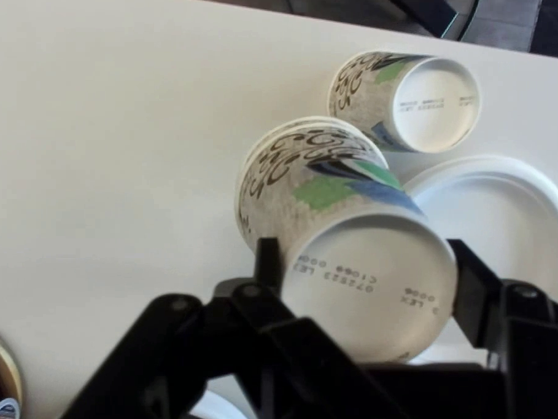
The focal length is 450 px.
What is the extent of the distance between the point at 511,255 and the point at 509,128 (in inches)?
4.93

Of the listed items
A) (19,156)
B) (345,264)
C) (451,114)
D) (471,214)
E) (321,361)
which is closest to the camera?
(321,361)

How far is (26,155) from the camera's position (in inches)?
14.33

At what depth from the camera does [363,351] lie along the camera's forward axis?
0.157m

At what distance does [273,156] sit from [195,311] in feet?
0.404

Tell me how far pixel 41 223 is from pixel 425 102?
0.318 meters

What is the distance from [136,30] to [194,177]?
0.407 ft

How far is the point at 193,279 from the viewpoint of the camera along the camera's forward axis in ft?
1.338

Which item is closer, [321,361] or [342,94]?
[321,361]

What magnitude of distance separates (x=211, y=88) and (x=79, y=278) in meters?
0.201

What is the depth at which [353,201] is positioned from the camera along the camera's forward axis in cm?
14.8

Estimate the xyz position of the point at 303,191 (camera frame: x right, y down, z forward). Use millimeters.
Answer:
(9, -7, 168)

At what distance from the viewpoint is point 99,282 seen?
39.6cm

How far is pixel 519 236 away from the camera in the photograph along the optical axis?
44.5 centimetres

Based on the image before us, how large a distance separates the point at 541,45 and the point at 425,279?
146.2 centimetres

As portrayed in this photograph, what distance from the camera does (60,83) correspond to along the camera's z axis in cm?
35.6

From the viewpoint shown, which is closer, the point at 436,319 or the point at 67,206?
the point at 436,319

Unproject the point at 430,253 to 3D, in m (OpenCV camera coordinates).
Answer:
(0.051, 0.015, 0.153)

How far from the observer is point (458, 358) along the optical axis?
465 mm

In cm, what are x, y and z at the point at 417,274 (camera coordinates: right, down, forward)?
(4.7, 2.2, 15.4)

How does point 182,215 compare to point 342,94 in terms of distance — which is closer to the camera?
point 342,94

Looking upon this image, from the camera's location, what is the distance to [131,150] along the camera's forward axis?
37.5 centimetres

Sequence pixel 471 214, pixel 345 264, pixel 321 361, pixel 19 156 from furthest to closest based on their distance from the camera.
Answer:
pixel 471 214, pixel 19 156, pixel 345 264, pixel 321 361
